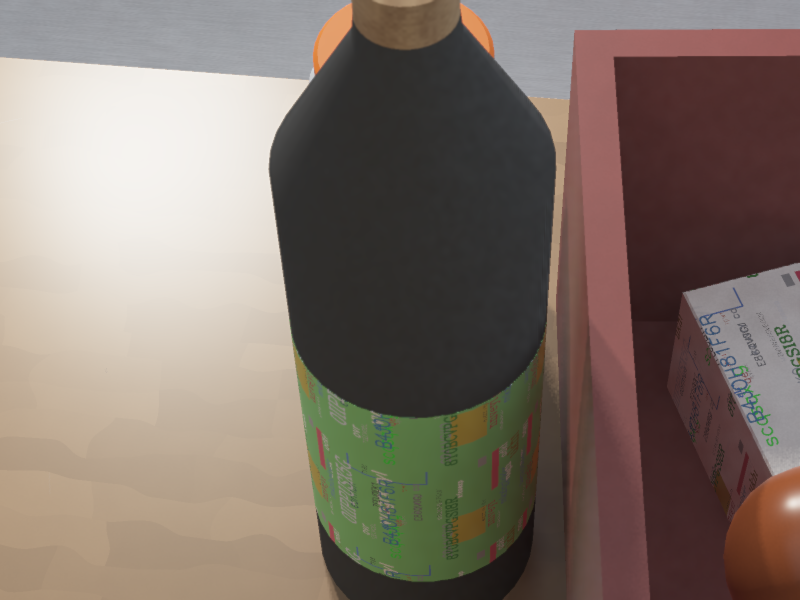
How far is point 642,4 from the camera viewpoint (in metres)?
2.148

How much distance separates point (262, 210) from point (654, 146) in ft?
0.716

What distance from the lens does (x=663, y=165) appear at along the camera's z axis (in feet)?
2.263

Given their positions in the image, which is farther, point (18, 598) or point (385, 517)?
point (18, 598)

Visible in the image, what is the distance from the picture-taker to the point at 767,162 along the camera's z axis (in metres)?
0.687

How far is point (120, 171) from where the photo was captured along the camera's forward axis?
2.757 feet

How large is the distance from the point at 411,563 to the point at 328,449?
0.218ft

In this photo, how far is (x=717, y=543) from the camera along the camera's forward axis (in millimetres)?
708

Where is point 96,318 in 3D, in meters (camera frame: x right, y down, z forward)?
(-0.137, 0.008, 0.789)

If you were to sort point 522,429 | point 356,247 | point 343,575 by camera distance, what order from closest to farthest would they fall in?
point 356,247 < point 522,429 < point 343,575

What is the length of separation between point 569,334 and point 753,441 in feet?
0.267

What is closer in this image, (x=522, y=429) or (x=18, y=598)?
(x=522, y=429)

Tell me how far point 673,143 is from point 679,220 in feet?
0.158

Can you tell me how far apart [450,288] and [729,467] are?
8.91 inches

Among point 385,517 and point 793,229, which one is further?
point 793,229

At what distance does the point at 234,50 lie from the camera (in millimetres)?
2123

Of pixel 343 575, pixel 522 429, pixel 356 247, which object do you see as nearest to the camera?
pixel 356 247

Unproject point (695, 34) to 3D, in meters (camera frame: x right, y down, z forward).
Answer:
(0.110, -0.099, 0.647)

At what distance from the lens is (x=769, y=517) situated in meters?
0.578

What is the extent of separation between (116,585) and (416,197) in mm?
284

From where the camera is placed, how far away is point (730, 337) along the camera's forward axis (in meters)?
0.683

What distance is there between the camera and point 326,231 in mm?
509

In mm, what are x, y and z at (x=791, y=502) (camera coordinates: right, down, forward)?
(130, 67, 577)
